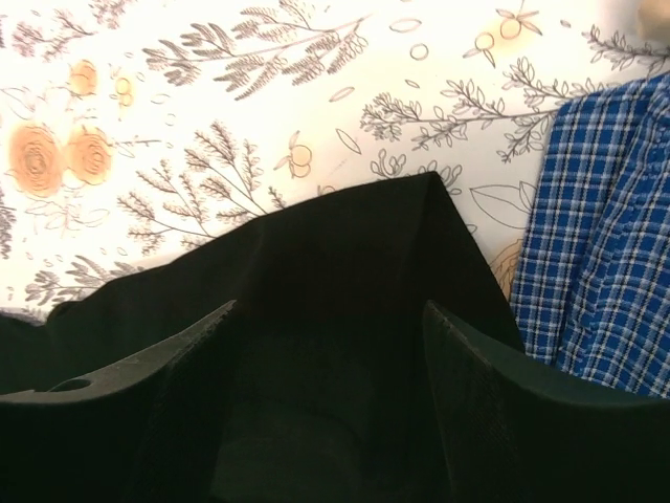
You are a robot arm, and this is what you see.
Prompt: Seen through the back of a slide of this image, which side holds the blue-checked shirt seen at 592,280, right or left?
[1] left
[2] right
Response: 1

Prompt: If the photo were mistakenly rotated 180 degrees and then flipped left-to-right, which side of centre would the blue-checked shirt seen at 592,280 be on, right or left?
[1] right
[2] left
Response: 1

